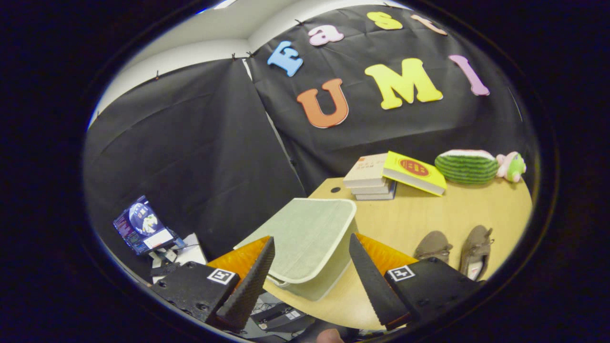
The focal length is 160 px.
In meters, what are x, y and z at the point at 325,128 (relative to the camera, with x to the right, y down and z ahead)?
(0.091, -0.350, 0.932)

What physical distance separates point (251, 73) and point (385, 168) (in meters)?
1.277

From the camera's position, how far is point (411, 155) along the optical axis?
699 millimetres

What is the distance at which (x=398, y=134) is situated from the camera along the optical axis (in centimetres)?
69.4

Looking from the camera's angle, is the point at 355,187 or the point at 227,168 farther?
the point at 227,168

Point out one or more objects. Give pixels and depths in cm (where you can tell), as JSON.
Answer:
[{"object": "closed storage box", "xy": [305, 243]}, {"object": "desk", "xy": [428, 215], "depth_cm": 38.8}]

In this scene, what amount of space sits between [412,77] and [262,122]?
104.4cm

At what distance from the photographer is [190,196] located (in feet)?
2.597

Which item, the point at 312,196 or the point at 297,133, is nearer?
the point at 312,196

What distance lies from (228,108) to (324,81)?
0.697m

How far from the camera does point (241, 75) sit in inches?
36.25

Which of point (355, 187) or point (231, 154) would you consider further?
point (231, 154)

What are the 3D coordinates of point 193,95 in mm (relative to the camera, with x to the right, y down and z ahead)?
(-855, -689, 727)

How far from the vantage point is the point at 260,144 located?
106.9cm

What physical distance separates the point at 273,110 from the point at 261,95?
0.640ft

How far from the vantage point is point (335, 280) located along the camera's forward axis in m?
0.303

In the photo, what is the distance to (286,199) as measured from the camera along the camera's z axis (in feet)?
3.851

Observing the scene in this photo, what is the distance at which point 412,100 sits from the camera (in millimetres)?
552
